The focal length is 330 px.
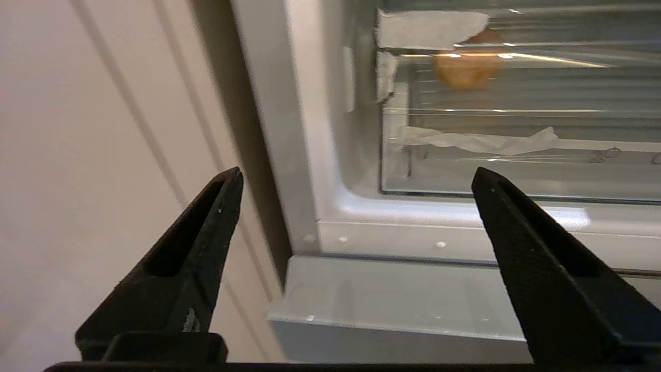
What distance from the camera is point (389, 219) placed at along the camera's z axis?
27.7 centimetres

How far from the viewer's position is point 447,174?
279 millimetres

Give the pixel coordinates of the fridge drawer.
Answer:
(517, 129)

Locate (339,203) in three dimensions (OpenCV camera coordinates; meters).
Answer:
(0.006, 0.014, 0.271)

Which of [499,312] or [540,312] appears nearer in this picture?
[540,312]

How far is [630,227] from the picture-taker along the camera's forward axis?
0.25m

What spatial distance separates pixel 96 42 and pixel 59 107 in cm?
8.1

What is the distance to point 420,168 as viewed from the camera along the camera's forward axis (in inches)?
11.06

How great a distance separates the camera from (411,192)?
0.28 meters

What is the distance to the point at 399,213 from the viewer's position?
0.900ft

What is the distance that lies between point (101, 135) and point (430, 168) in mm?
275

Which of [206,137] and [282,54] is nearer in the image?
[282,54]

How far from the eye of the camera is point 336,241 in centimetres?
29.7

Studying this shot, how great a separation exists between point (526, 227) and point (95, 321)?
0.11 m

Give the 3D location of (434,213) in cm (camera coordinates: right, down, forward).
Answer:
(8.2, 2.1, 27.1)

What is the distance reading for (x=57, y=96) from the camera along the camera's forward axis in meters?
0.25

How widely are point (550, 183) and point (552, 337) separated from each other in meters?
0.23

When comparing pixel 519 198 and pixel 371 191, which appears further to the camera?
pixel 371 191
